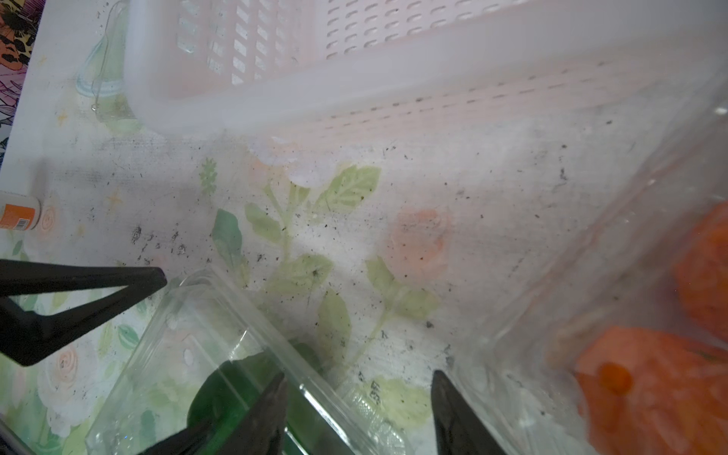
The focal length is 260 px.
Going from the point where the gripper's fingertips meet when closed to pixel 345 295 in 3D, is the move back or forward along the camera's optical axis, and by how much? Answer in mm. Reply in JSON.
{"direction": "forward", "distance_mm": 83}

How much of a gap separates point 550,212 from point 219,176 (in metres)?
0.25

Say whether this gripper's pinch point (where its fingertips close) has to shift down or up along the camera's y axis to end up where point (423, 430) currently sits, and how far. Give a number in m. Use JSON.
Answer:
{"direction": "down", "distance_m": 0.057}

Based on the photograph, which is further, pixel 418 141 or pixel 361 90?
pixel 418 141

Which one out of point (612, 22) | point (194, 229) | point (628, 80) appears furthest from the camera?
point (194, 229)

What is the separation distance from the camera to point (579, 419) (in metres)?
0.13

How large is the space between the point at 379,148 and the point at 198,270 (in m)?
0.18

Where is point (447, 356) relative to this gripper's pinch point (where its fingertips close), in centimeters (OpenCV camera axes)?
(5.3, 1.6, 5.7)

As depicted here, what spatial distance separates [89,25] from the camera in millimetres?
343

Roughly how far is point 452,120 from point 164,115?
0.515 feet

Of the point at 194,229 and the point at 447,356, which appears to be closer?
the point at 447,356

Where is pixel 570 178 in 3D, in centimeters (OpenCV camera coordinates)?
(11.8, -3.0, 14.1)

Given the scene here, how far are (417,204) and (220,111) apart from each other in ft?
0.39

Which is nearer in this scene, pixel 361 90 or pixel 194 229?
pixel 361 90

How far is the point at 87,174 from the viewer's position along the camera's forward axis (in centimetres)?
30.3

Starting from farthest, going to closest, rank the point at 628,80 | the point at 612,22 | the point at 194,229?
1. the point at 194,229
2. the point at 628,80
3. the point at 612,22

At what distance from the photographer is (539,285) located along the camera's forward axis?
14.0cm

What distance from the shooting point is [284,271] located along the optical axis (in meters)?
0.20

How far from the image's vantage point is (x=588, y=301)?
0.434 ft

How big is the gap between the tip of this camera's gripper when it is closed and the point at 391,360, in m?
0.07

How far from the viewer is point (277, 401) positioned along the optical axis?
0.266 feet

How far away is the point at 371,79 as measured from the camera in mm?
81

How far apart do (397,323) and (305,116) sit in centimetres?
12.5

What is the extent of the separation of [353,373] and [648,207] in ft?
0.60

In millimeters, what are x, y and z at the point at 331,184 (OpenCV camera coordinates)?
(-19, -36, 191)

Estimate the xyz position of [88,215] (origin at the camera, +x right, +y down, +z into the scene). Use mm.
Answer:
(-308, -23, 292)

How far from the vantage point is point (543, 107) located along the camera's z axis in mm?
149
